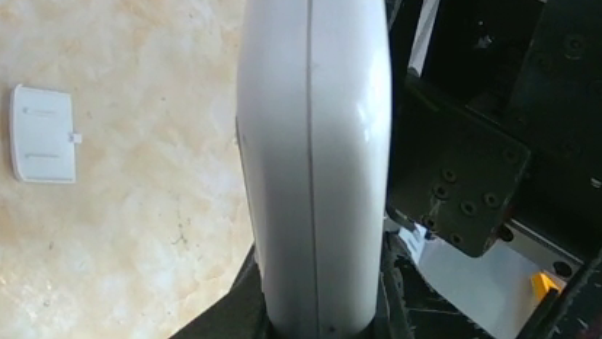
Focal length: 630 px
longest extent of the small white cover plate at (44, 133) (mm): 50
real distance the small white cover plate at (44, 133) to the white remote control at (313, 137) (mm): 300
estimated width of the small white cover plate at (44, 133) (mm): 35
